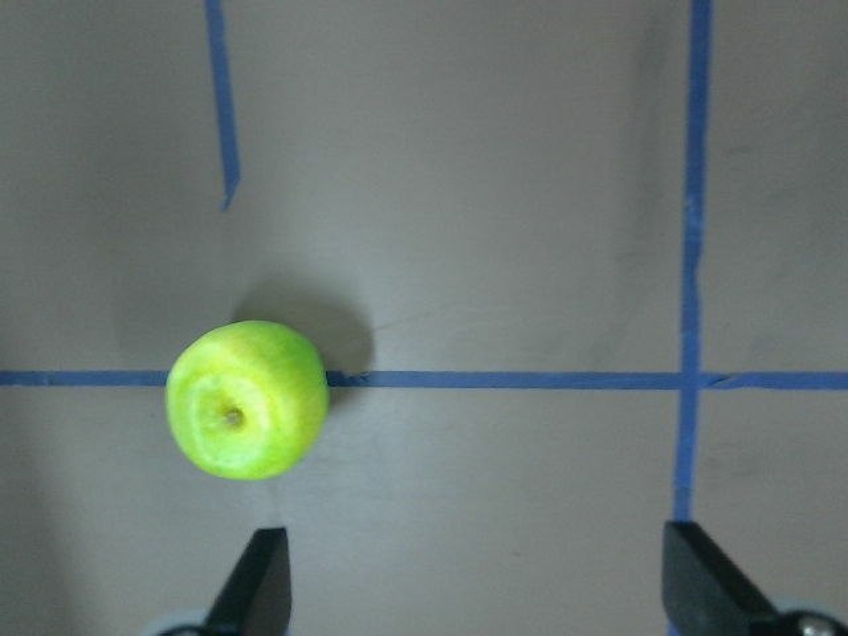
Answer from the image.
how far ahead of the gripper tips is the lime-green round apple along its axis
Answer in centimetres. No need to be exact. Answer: 14 cm
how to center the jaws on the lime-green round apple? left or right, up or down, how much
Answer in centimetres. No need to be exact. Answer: left by 10 cm / up by 1 cm
